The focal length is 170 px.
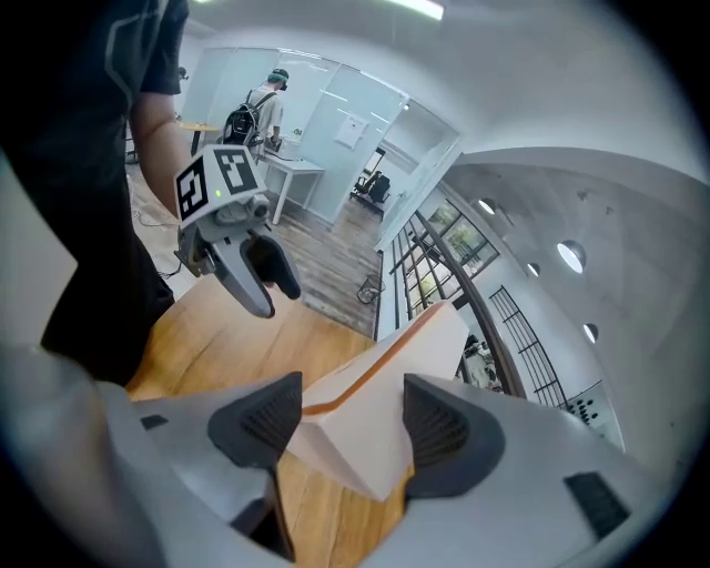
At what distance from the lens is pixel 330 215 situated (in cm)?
273.2

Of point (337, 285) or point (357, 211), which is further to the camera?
point (357, 211)

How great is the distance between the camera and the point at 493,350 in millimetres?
624

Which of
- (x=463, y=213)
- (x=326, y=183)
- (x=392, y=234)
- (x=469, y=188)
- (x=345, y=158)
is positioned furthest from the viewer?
(x=463, y=213)

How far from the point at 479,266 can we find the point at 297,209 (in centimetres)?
733.2

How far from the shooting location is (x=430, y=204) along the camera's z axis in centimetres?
493.2

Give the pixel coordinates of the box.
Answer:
(377, 388)

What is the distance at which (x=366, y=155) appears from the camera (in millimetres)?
2064

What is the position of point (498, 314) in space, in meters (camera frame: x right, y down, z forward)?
(5.931, 0.945, 5.626)

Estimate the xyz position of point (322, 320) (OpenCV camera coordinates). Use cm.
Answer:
(-9.7, 8.7, 49.9)

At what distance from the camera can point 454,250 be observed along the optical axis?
6036mm

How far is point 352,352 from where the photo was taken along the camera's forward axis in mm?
477

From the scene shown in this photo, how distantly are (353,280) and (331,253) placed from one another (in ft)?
1.623

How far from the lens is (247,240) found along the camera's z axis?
6.91 inches

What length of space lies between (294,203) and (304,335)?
2.897 meters

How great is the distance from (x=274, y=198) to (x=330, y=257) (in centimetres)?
151.5

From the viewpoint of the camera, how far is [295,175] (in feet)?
7.652

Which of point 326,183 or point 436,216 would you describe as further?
point 436,216
